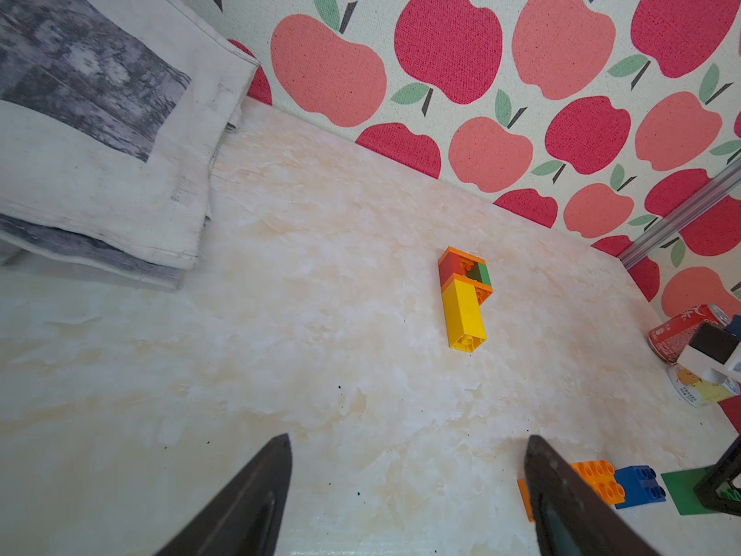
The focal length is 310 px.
Input: how far left right up down to get on the blue brick at <634, 477>
[meters]
Output: right by 0.241 m, down by 0.243 m
Input: Relative to the gripper, how far over to the left or right is the yellow brick at <465, 325> in meters?
Output: right by 0.066 m
Input: Are the gripper fingertips closer than 0.2 m to the green brick at <477, 274>? Yes or no?
Output: no
Input: Is the blue brick at <634, 477> beyond where the jaws end up after a 0.089 m advance along their pointing direction? Yes or no?
Output: yes
Input: From the tips of the fingers, how far forward along the approach axis is the yellow brick at <465, 325> in meters?
Output: 0.232 m
